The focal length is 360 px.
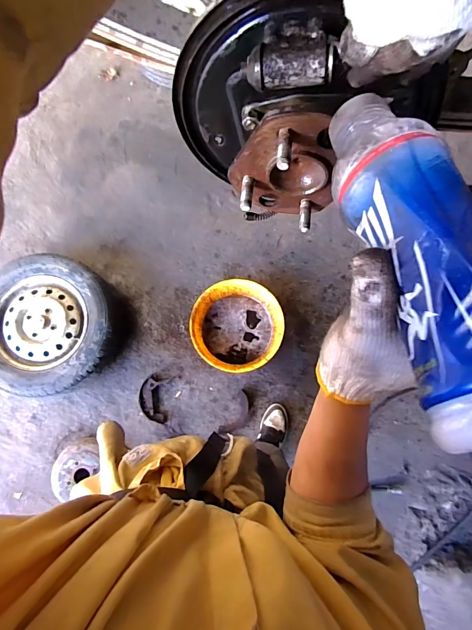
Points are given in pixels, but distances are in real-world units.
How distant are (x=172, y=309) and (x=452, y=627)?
1562 millimetres

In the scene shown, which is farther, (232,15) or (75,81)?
(75,81)

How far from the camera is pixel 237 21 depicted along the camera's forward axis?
0.966 ft

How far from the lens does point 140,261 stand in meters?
1.598

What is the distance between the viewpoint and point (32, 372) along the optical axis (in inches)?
52.82

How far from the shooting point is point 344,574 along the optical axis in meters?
0.299

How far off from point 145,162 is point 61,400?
1108 millimetres

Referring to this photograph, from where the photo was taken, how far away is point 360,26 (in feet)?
0.694

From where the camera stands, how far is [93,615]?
164 millimetres

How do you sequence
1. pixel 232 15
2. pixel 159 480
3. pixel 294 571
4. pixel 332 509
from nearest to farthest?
1. pixel 294 571
2. pixel 232 15
3. pixel 332 509
4. pixel 159 480

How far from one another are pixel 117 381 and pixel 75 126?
1212mm

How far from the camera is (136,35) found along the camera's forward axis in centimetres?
39.7

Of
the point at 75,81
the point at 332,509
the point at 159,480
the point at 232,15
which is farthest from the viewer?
the point at 75,81

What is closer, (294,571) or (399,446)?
(294,571)

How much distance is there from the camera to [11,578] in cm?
16.8

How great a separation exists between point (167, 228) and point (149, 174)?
285 mm

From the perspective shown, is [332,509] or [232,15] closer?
[232,15]

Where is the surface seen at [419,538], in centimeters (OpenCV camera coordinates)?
(67.8, 82.6, 131.4)

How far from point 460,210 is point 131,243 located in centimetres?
156.3

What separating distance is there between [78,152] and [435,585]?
7.452ft

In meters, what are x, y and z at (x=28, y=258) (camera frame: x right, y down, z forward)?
(-0.816, -0.222, 1.430)

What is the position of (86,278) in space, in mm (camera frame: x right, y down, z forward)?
(-567, -136, 1380)

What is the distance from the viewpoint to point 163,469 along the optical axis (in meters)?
0.457
